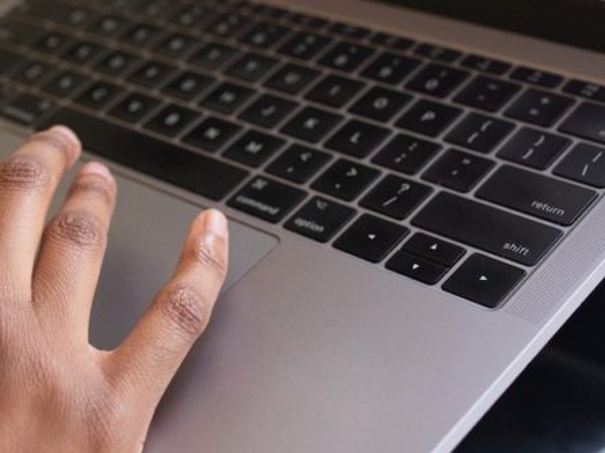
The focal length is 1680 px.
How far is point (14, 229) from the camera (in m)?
0.473
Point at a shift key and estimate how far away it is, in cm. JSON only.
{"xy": [487, 229], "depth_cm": 48.4}
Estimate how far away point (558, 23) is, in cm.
55.6
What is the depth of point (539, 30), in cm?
56.2
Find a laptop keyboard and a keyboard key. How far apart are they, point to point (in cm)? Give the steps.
Laptop keyboard: at (311, 119), depth: about 55.0 cm
Keyboard key: at (152, 156), depth: about 56.0 cm
Gap across the image: about 5.3 cm
Depth gap = 56.0 - 55.0 = 1.0 cm
Distance = sqrt(gap across the image^2 + depth gap^2) = sqrt(5.3^2 + 1.0^2) = 5.4 cm
